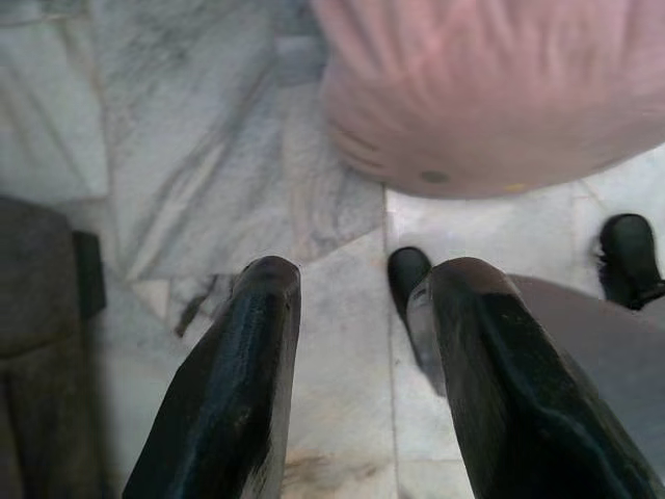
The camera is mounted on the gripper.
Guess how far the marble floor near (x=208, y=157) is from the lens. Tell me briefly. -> Somewhere near 635 mm.
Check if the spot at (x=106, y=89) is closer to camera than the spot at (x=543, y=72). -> no
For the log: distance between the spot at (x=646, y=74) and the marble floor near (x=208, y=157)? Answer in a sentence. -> The distance is about 533 mm.
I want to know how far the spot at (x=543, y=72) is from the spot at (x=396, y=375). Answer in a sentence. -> It comes to 454 mm.
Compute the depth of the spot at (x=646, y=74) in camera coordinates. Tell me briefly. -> Approximately 305 mm.
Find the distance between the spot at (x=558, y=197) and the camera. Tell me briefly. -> 588 mm.
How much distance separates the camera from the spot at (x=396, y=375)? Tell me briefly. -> Estimated at 624 mm.
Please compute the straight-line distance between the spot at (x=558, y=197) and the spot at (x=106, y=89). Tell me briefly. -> About 691 mm apart.
